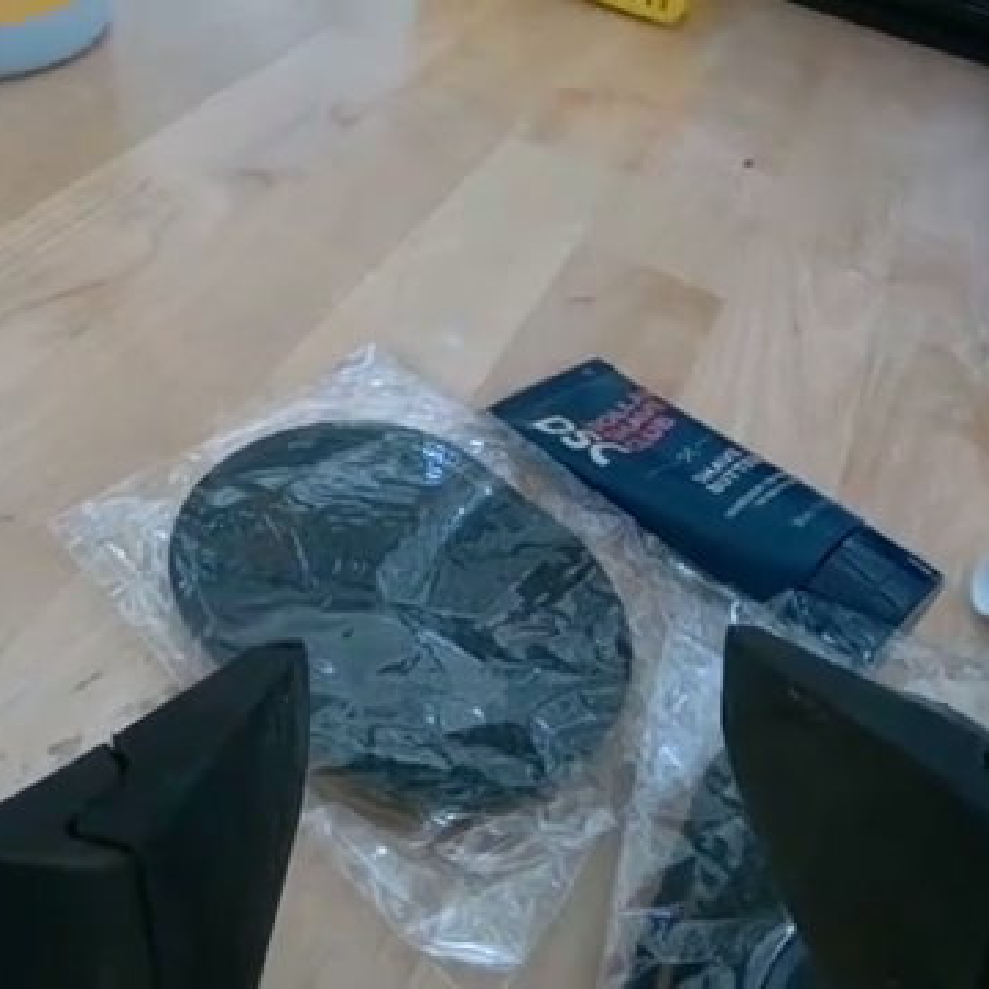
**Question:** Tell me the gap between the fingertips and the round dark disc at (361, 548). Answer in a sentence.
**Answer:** The round dark disc is 80 mm away.

